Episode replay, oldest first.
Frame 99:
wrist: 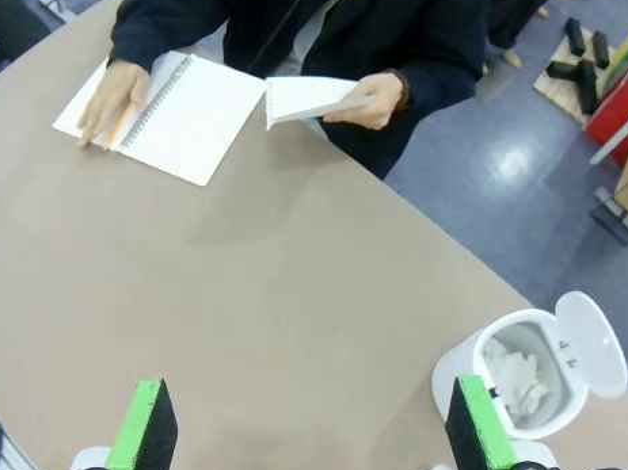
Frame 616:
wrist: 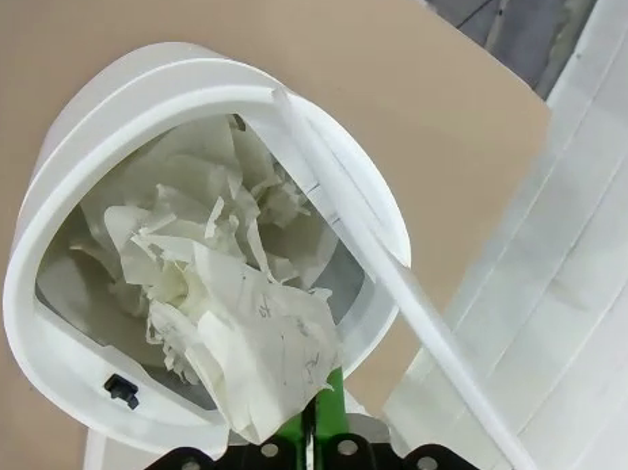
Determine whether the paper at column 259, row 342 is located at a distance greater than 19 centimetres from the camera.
No.
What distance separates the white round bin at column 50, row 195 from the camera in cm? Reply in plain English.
It's about 11.7 centimetres away.
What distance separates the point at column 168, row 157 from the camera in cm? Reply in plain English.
The camera is 18.7 centimetres from the point at column 168, row 157.
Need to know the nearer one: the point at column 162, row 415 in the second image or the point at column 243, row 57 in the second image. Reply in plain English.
It's the point at column 162, row 415 in the second image.
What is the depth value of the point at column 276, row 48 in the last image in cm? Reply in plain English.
About 25.7 centimetres.
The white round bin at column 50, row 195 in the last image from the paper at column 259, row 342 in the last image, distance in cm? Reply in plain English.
6.7 centimetres or so.
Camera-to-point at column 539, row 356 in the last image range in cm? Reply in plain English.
128.0 centimetres from the camera.
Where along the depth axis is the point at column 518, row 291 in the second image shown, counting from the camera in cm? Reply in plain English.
I'd estimate 138.7 centimetres.
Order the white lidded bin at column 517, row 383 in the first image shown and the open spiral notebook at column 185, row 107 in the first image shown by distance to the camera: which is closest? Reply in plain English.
Should be the white lidded bin.
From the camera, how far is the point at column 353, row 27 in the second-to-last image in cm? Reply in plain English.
It's 70.7 centimetres away.
